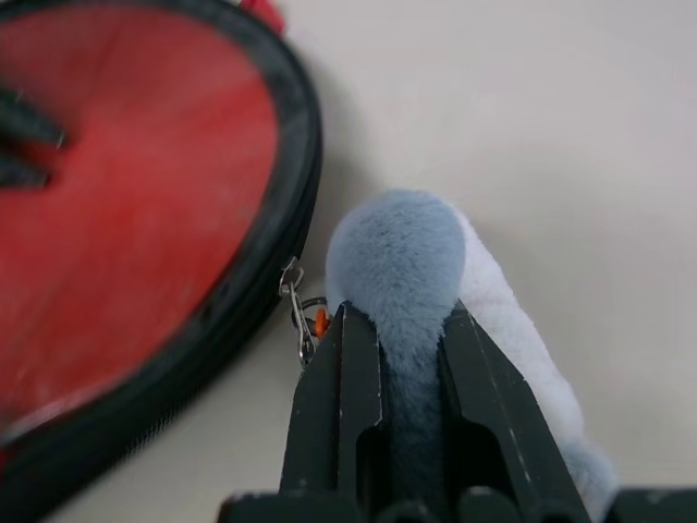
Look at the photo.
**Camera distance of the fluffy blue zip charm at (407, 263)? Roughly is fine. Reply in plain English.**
It's roughly 8 cm from the lens.

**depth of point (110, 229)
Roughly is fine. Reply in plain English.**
Roughly 15 cm.

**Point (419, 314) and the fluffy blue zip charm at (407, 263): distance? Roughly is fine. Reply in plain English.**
It's about 1 cm.

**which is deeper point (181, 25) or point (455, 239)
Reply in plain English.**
Point (181, 25) is the more distant one.

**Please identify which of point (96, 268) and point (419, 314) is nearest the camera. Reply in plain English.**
Point (419, 314) is nearer.

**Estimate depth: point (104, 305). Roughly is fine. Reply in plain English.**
That's 13 cm.

